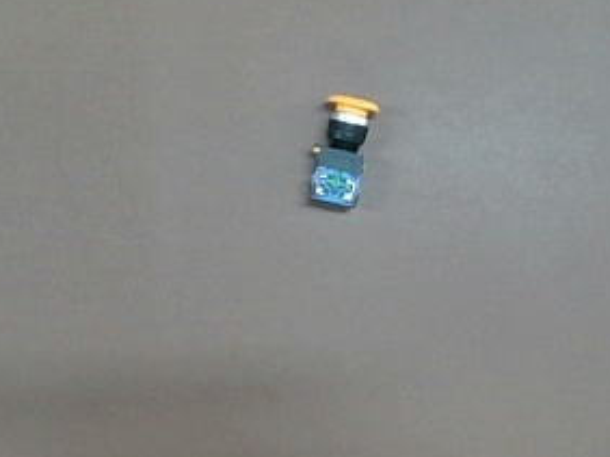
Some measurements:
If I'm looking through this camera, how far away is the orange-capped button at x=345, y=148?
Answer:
62.3 cm
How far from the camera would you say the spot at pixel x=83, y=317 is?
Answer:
64.9 cm
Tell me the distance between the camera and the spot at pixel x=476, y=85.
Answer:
64.0 cm
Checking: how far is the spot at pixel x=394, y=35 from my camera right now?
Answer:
64.2 cm
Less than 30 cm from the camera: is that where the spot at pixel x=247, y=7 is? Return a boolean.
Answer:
False
